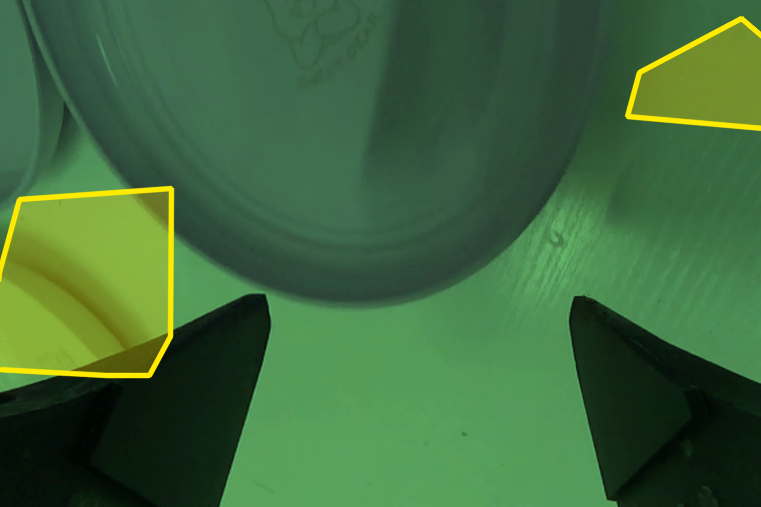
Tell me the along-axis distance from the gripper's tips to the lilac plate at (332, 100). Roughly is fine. 0.08 m
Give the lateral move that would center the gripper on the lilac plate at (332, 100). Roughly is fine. left 0.03 m
